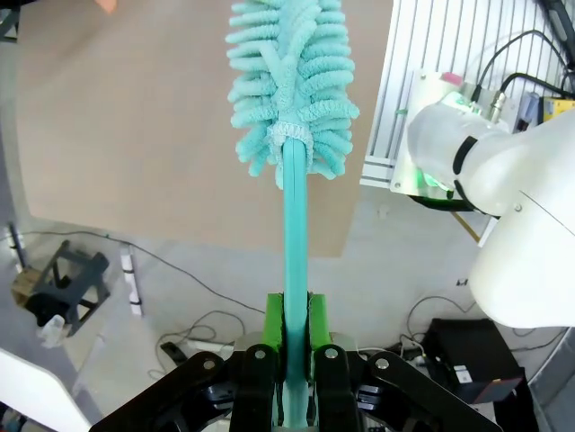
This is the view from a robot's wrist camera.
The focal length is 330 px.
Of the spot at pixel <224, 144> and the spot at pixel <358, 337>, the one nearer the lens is the spot at pixel <224, 144>.
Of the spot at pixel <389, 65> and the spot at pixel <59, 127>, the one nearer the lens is the spot at pixel <59, 127>.
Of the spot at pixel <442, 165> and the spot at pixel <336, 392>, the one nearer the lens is the spot at pixel <336, 392>.
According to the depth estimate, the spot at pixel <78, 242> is 156cm from the camera.
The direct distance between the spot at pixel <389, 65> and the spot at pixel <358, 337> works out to 160cm.
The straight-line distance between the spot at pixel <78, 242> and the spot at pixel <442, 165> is 182cm.
